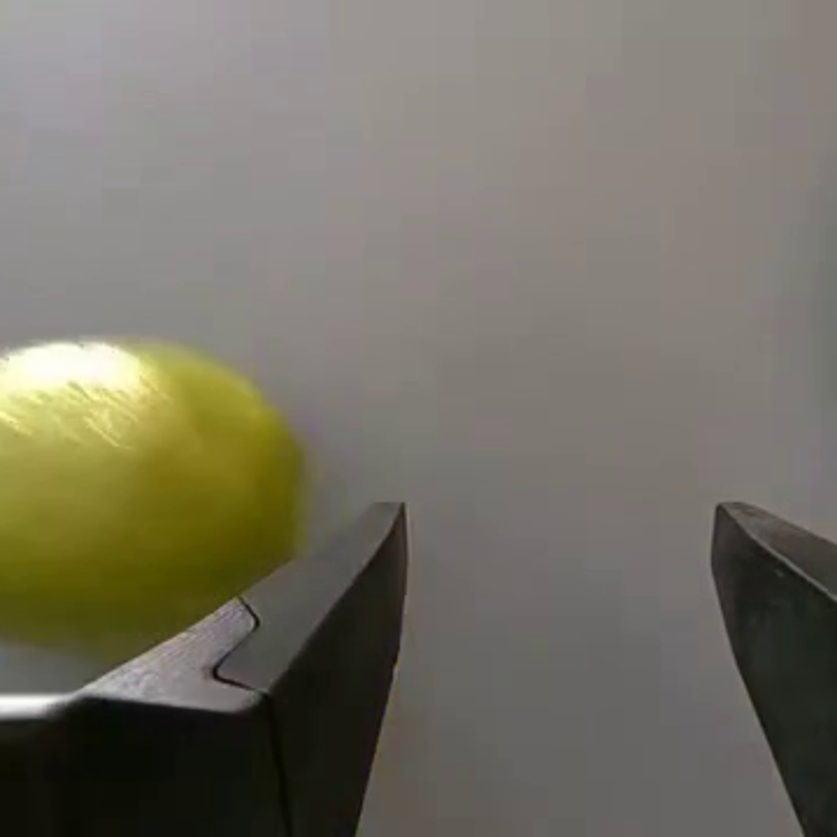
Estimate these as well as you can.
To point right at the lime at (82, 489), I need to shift 0.07 metres left and 0.01 metres up.
